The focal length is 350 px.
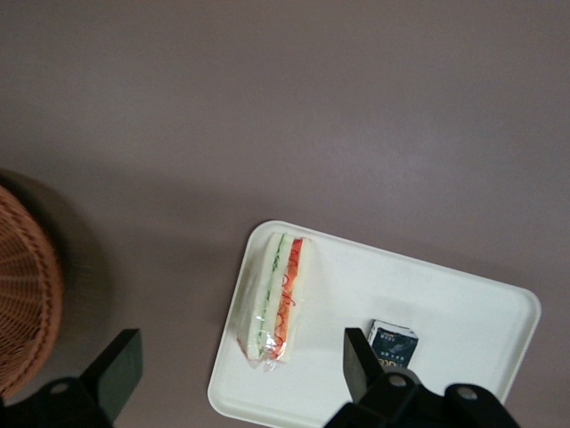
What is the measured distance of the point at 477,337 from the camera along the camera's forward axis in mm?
446

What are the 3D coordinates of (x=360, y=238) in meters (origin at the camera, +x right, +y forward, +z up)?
(0.089, 0.425, -0.024)

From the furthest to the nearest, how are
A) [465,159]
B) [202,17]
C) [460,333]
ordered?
[460,333], [465,159], [202,17]

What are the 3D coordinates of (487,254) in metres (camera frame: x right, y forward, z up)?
(0.251, 0.431, -0.045)

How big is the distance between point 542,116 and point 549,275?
19.7cm

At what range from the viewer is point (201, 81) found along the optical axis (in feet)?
1.289

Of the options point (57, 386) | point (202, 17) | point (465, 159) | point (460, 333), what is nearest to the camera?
point (57, 386)

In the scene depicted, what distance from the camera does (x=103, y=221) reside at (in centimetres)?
41.4

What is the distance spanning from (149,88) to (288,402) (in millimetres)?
427

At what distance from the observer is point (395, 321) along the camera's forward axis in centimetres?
44.1

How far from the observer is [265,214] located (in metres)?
0.418

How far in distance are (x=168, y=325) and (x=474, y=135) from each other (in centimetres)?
44.1

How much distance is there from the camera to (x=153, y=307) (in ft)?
1.419

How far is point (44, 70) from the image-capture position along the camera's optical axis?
15.24 inches

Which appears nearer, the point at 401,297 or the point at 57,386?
the point at 57,386

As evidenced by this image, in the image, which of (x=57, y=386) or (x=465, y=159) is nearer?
(x=57, y=386)

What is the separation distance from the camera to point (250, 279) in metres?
0.426

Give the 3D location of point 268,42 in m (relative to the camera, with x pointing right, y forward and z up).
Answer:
(-0.021, 0.388, 0.199)

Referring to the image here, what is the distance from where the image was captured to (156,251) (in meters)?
0.422

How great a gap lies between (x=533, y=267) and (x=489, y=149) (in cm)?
16.2

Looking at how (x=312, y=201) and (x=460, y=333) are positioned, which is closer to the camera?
(x=312, y=201)

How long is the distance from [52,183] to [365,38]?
0.401m

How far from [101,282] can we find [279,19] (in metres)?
0.377
